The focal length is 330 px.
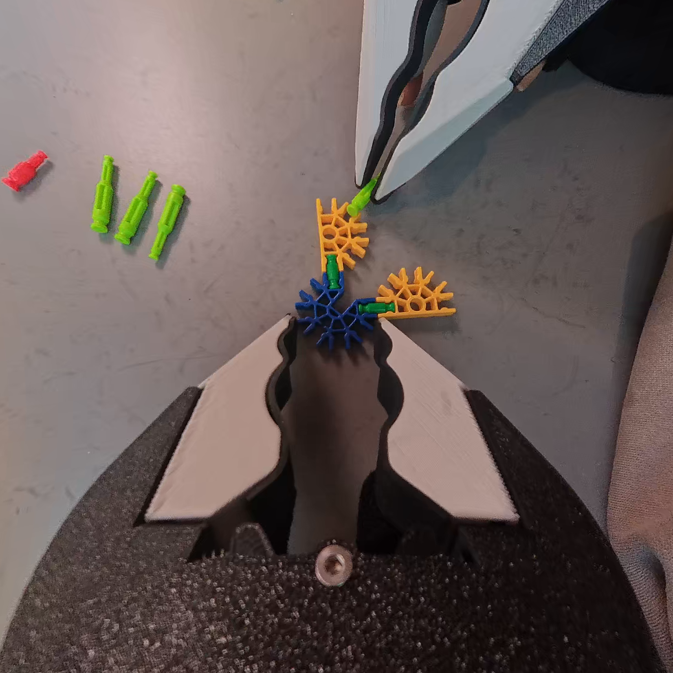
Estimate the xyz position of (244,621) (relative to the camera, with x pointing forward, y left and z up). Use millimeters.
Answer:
(44, 13, -40)

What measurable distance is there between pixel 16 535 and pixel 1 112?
0.630 feet

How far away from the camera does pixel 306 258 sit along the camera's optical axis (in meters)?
0.164

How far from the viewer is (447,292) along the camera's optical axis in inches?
6.53

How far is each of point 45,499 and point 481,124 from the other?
27.7cm

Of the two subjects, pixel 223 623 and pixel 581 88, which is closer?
pixel 223 623

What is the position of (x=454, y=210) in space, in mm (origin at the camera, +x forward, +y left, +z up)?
(177, -63, 65)

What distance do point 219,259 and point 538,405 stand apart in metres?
0.170

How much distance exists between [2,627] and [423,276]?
226 mm

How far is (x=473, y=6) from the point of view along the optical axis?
0.209 meters

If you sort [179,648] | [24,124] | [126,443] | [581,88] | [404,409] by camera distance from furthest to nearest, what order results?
[581,88], [24,124], [126,443], [404,409], [179,648]

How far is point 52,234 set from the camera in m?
0.156

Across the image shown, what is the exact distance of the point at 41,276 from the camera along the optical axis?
0.495ft

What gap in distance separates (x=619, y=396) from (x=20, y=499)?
0.896 feet

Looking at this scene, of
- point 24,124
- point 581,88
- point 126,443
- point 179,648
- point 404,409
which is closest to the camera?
point 179,648

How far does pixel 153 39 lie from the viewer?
7.23 inches

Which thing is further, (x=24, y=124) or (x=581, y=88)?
(x=581, y=88)

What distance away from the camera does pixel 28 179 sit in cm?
15.8

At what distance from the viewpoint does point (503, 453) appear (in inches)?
2.91

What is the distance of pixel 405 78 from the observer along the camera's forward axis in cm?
14.0

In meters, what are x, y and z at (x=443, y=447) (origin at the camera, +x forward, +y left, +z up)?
(0.075, -0.026, -0.027)

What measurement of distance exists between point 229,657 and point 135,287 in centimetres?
15.1

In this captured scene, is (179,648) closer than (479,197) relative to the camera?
Yes
